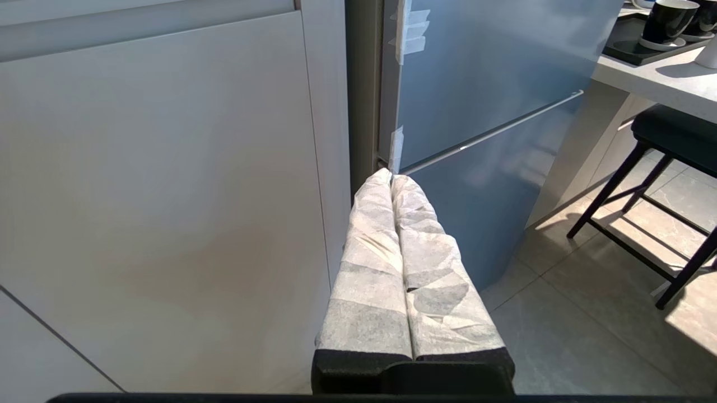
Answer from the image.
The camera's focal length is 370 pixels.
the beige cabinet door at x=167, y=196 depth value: 536 mm
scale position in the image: not in frame
